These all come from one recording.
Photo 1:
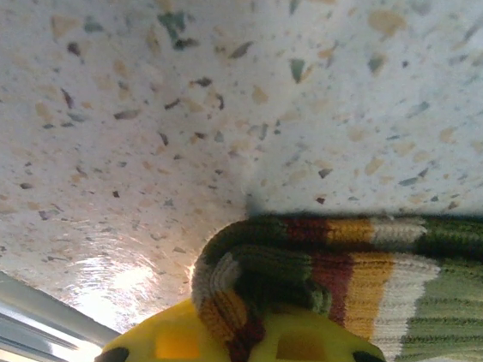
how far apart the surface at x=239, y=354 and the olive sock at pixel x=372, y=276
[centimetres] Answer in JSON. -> {"result_cm": 4.0}
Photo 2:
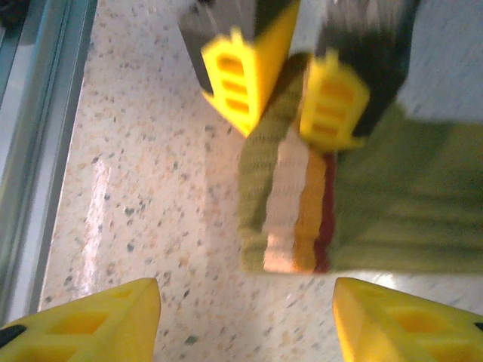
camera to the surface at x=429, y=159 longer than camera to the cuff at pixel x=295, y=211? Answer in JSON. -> {"result": true}
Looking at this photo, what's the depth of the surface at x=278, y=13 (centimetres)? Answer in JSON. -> {"result_cm": 8.7}
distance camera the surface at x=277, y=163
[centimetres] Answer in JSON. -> {"result_cm": 11.4}
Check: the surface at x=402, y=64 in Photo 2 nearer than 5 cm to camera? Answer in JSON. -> {"result": false}
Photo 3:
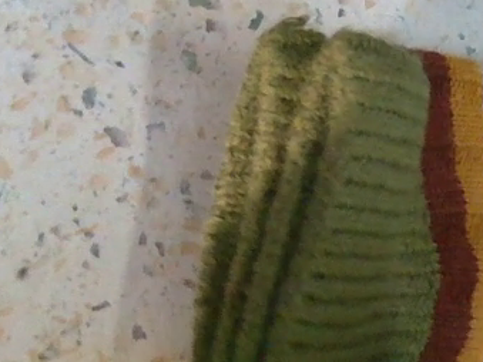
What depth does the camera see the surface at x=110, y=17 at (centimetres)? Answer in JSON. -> {"result_cm": 9.9}
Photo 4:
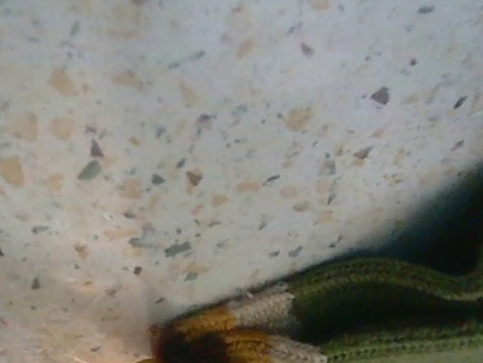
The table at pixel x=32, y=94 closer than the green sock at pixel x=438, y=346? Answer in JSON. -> {"result": true}
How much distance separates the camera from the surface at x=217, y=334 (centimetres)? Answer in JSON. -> {"result_cm": 8.6}
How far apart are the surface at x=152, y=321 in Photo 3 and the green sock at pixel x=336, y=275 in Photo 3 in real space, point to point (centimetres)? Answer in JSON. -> {"result_cm": 3.5}
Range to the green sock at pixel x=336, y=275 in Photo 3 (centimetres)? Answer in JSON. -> {"result_cm": 8.2}
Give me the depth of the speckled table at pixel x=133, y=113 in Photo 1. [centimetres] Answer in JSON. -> {"result_cm": 5.5}
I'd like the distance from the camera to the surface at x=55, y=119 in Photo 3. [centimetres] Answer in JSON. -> {"result_cm": 9.5}
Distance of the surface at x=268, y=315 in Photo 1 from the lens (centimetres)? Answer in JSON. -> {"result_cm": 7.5}
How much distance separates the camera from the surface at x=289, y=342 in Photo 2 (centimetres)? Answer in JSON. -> {"result_cm": 12.8}
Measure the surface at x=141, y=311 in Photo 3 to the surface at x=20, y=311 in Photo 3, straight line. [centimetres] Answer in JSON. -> {"result_cm": 1.8}
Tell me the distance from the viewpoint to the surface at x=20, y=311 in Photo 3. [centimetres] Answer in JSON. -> {"result_cm": 9.2}
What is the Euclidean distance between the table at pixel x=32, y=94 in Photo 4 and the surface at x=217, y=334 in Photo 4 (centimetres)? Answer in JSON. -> {"result_cm": 5.4}
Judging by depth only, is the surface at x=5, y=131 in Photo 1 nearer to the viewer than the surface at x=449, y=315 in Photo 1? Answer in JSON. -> {"result": true}
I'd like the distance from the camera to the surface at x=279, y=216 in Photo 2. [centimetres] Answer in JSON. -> {"result_cm": 10.8}
